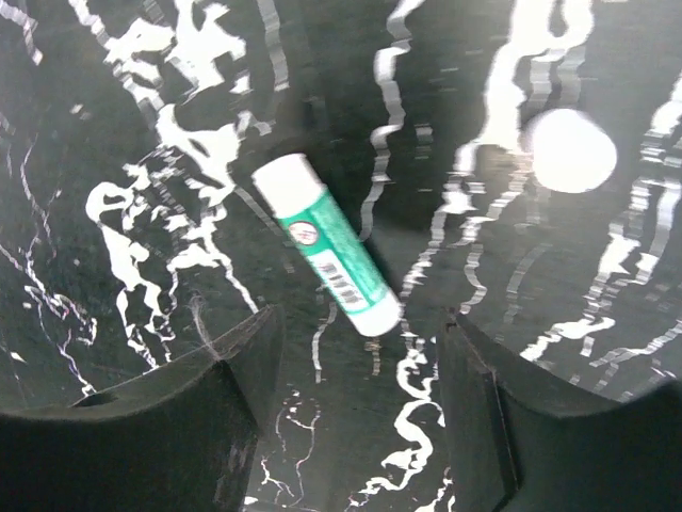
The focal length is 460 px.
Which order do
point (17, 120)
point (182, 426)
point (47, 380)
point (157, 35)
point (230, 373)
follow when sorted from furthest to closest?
1. point (47, 380)
2. point (17, 120)
3. point (157, 35)
4. point (230, 373)
5. point (182, 426)

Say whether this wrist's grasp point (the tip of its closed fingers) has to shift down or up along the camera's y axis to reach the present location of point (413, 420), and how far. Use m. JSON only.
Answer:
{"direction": "down", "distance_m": 0.068}

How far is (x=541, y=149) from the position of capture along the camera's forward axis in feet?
0.455

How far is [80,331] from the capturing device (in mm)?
234

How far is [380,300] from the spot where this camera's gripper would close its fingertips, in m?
0.031

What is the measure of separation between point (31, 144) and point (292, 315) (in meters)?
0.117

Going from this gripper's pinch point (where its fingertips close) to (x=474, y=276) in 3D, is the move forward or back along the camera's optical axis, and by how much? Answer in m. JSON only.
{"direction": "forward", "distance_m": 0.033}

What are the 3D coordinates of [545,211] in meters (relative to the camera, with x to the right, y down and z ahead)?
(0.074, -0.016, 0.161)

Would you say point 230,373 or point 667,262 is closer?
point 230,373

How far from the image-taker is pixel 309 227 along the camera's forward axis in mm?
159

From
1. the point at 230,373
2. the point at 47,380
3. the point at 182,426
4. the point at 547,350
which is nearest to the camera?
the point at 182,426

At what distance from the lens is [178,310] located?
217 millimetres

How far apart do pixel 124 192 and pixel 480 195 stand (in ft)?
0.440

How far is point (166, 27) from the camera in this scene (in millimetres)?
147

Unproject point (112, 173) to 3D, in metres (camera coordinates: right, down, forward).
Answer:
(-0.085, -0.031, 0.180)

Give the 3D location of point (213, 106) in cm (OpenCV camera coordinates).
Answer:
(-4.2, -5.0, 15.9)

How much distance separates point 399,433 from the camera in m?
0.248

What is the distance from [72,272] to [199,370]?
0.151 metres

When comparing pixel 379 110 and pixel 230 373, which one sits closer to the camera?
pixel 230 373

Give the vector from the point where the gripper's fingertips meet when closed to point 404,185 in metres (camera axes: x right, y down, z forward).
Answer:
(0.017, -0.044, 0.015)

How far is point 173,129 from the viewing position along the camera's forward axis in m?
0.166

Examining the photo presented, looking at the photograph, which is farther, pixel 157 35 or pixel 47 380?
pixel 47 380

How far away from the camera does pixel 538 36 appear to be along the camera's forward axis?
5.15 inches

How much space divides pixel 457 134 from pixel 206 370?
108mm

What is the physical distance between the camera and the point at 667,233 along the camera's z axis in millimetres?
158

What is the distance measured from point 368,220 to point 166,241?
0.275ft

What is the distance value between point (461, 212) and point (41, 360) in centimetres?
22.8
